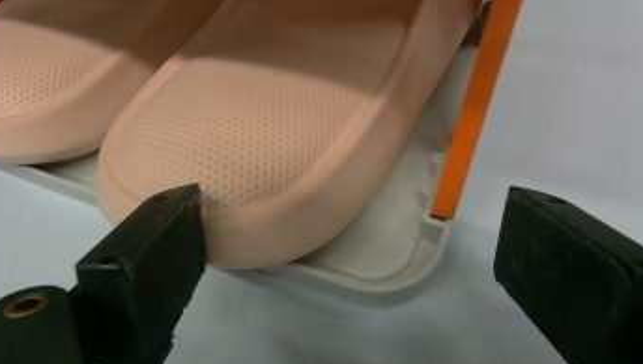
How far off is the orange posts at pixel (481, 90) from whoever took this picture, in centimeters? 11.4 centimeters
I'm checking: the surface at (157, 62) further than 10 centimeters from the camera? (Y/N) Y
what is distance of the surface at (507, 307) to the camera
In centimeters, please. 12.2 centimeters
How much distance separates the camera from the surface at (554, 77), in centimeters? 18.4 centimeters
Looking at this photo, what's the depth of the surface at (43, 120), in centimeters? 14.2 centimeters
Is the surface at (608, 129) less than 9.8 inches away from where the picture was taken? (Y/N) Y
